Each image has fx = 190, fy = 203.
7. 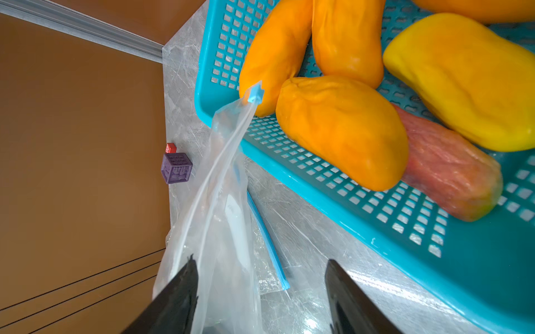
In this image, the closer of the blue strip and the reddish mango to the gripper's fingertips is the reddish mango.
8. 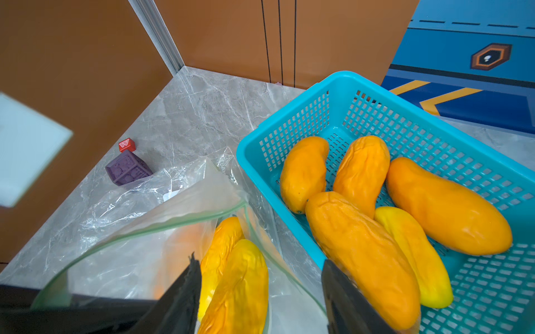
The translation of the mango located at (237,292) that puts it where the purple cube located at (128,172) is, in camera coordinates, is 24.9 cm to the left, 9.1 cm up and 20.9 cm forward.
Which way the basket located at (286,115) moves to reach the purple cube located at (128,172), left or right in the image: left.
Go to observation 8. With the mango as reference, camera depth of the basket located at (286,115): farther.
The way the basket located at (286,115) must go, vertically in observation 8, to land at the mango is down.
